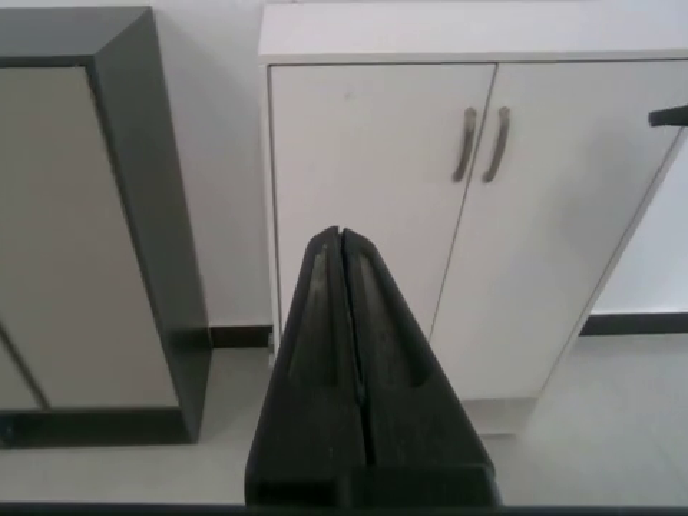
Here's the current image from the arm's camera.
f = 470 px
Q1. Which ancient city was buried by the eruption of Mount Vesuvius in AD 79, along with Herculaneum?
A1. Pompeii was buried by that eruption along with Herculaneum.

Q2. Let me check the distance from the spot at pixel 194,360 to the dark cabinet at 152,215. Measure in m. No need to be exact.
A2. Approximately 0.37 m

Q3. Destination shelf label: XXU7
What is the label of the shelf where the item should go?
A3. The destination shelf label is XXU7.

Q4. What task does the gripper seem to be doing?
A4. The gripper is pointing towards a white cabinet, perhaps to approach it, but no definite task is clear.

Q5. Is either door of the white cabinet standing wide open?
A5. No, both of its doors are shut.

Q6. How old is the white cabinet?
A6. I can't tell the cabinet's age from a photo.

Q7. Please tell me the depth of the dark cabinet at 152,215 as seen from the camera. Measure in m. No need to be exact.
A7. Approximately 0.66 m

